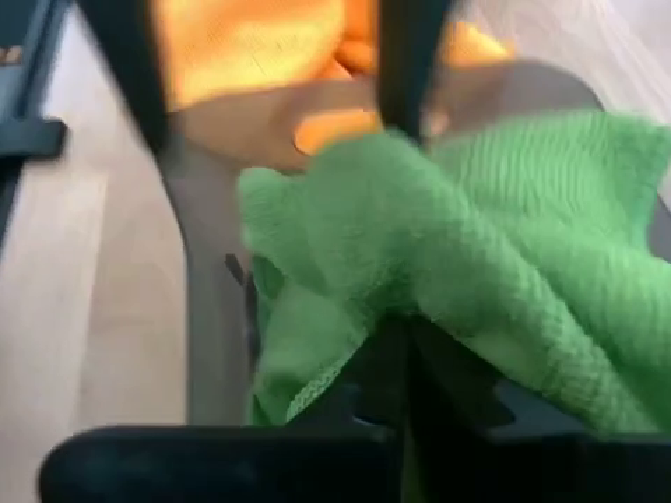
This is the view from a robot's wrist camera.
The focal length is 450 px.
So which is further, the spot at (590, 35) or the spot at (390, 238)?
The spot at (590, 35)
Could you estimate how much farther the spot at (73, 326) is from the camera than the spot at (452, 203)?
Approx. 11.0 centimetres
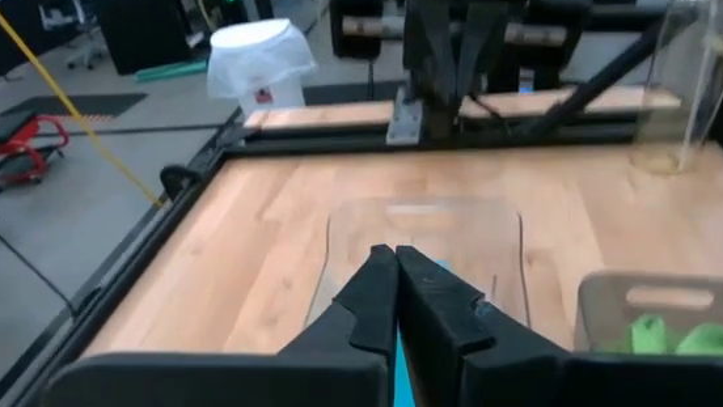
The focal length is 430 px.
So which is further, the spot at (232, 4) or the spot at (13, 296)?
The spot at (232, 4)
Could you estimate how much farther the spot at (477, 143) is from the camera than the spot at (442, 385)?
Approx. 56.7 centimetres
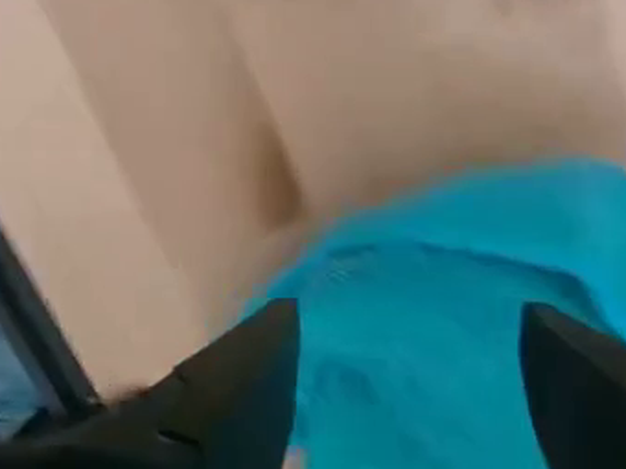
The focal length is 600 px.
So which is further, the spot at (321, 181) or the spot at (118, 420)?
The spot at (321, 181)
